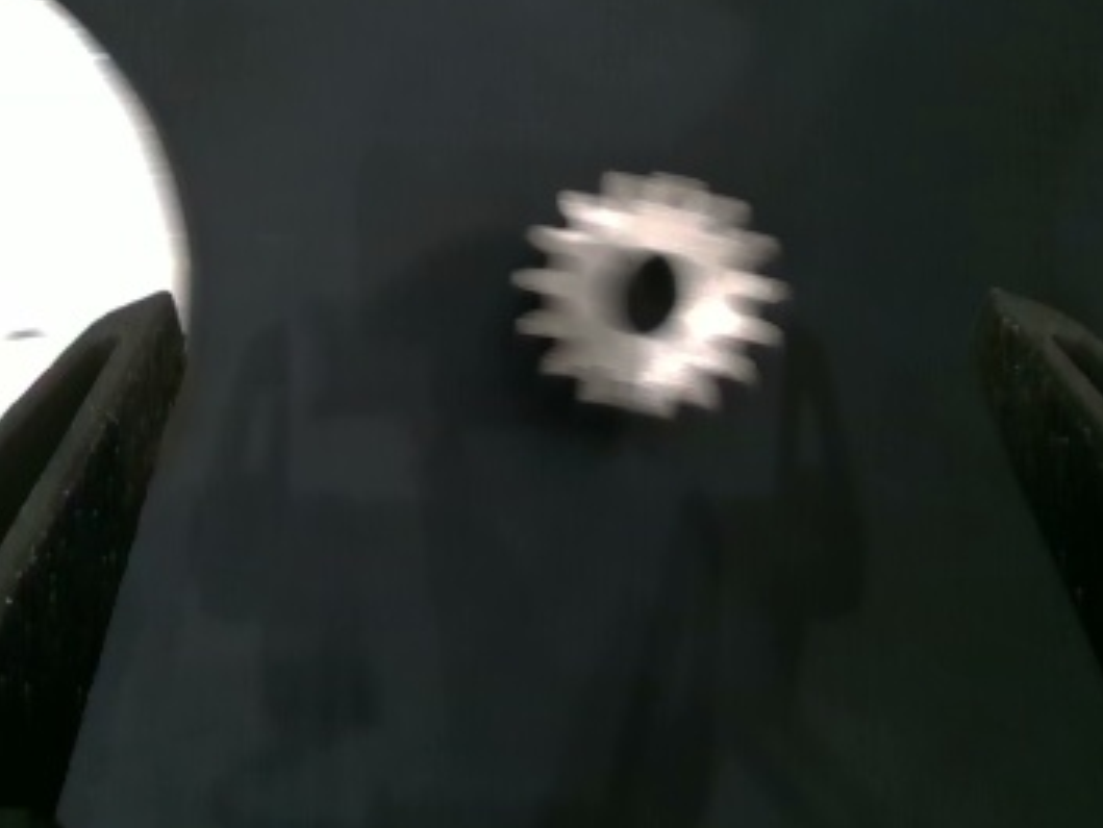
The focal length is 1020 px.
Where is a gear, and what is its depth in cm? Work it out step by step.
Position in the image: (651, 223)
Edges: (520, 275), (758, 309)
Apparent size = √((758 − 520)² + (309 − 275)²) = 240 px
Physical size ≈ 4.3 cm
Distance = focal length × physical size ÷ apparent size = 1020 × 4.3 ÷ 240 = 18.3 cm
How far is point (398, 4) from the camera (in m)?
0.196
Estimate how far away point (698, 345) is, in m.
0.180
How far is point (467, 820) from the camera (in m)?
0.208
